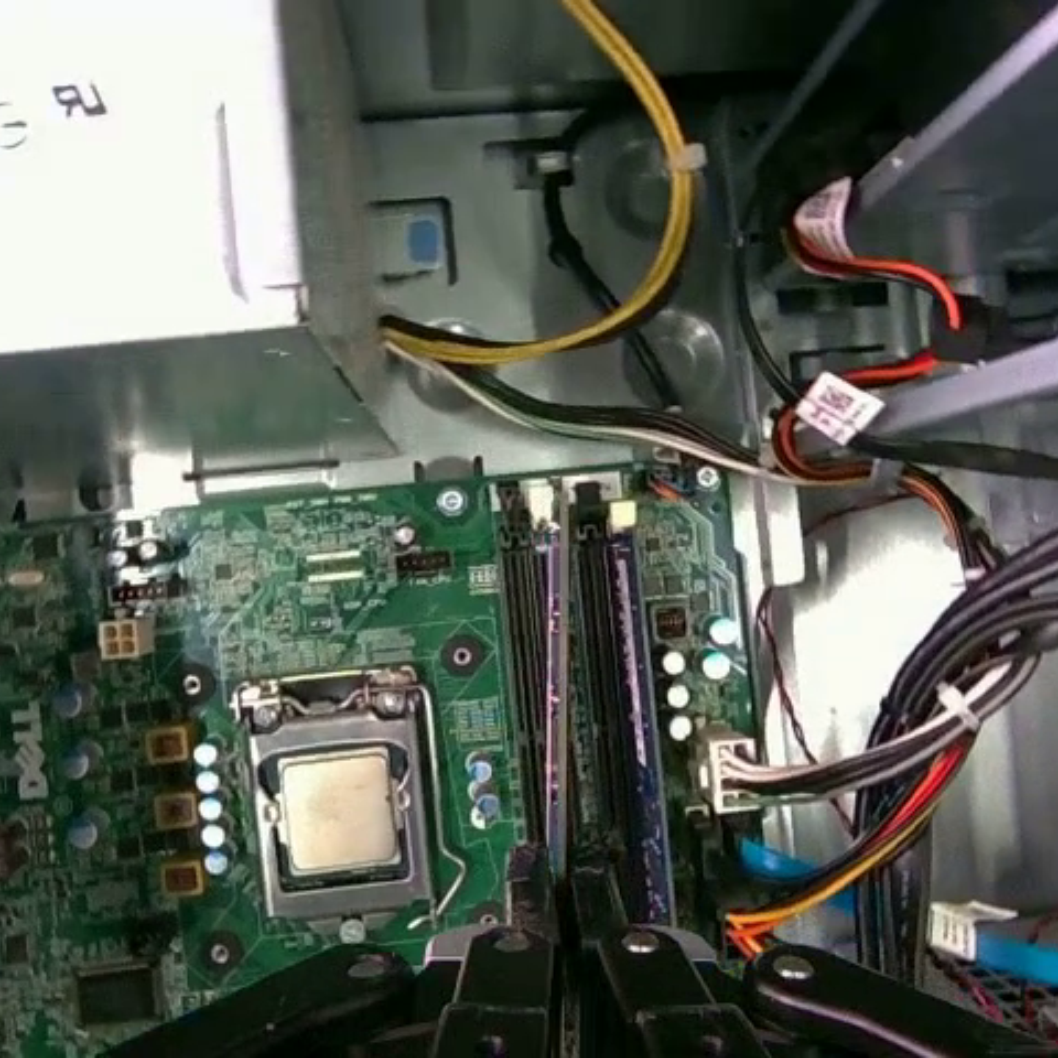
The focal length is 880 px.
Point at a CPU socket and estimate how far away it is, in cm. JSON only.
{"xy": [336, 739], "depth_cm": 23.8}
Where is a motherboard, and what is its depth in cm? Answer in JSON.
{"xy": [228, 739], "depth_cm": 24.2}
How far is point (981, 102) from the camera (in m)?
0.147
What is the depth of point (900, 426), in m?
0.173
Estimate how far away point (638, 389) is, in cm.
26.0
